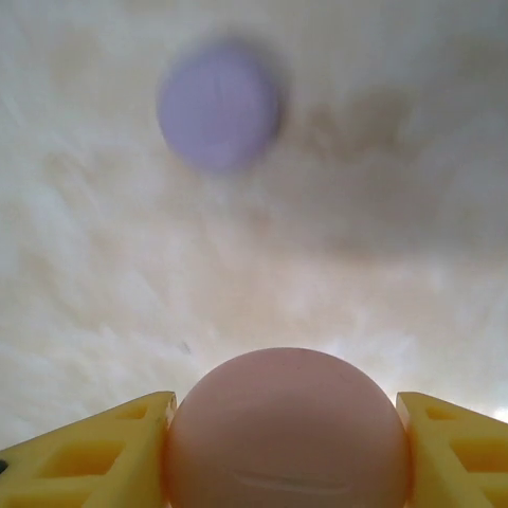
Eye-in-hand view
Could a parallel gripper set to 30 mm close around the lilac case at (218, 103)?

No.

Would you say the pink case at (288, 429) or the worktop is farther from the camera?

The worktop.

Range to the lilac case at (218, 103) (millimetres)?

Roughly 159 mm.

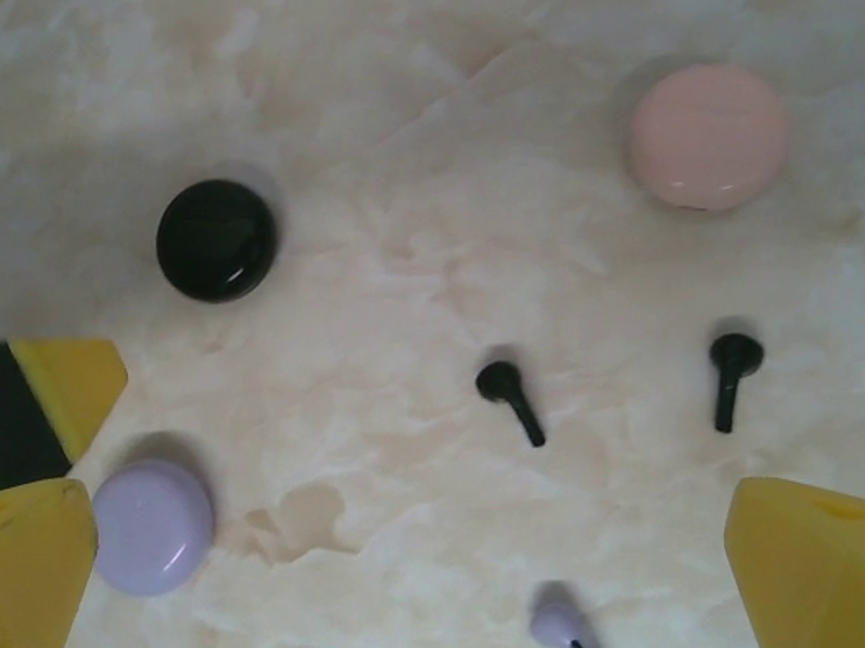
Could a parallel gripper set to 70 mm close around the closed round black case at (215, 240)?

Yes.

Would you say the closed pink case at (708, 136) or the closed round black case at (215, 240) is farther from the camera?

The closed round black case.

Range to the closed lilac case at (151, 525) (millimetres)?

Roughly 238 mm.

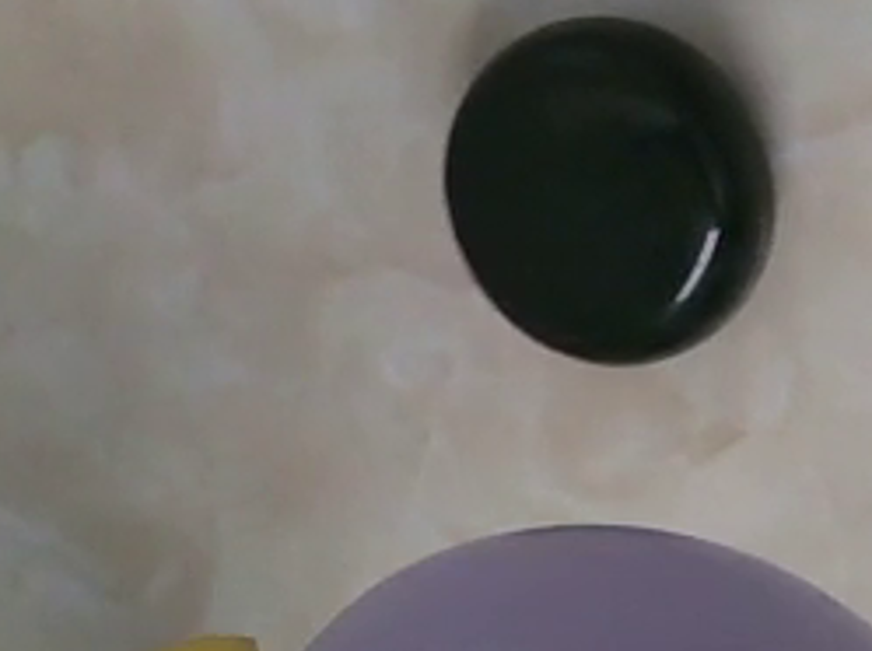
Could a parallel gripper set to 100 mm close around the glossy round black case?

Yes.

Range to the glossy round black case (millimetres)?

Roughly 184 mm.

